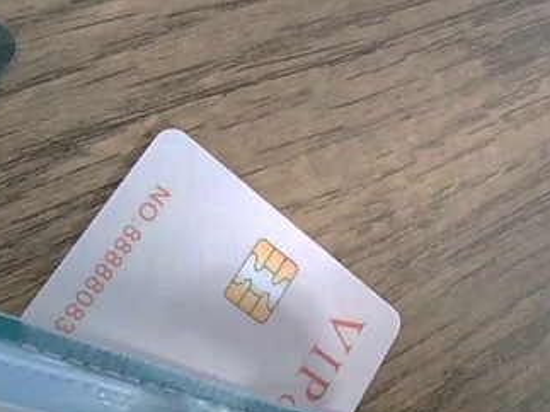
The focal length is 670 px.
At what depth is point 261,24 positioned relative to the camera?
0.11 meters

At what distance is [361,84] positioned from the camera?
117 millimetres

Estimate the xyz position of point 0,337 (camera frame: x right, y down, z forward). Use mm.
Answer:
(-36, 17, 88)

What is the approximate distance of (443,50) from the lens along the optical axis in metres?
0.13

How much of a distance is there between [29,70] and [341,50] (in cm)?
5.1

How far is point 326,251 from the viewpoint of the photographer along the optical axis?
113 mm

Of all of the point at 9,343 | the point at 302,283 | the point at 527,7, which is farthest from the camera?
the point at 527,7

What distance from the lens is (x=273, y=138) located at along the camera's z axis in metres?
0.11

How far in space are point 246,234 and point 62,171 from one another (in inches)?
1.16

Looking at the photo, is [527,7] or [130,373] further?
[527,7]

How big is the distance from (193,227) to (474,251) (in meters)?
0.06

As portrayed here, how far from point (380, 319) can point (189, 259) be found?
37 mm

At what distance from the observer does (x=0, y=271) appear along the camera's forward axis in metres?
0.09

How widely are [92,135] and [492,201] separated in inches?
3.03

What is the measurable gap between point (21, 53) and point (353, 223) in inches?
2.31

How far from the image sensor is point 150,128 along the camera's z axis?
0.329 feet

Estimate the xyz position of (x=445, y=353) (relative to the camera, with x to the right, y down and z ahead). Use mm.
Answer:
(32, 27, 123)

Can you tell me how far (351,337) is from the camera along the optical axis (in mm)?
114

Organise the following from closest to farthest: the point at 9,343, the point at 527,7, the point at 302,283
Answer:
the point at 9,343, the point at 302,283, the point at 527,7

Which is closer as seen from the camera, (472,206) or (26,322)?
(26,322)

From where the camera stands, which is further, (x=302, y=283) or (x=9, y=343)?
(x=302, y=283)

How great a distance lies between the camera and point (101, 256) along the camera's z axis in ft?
0.31

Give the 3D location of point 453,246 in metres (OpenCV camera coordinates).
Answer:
(0.034, 0.008, 0.125)
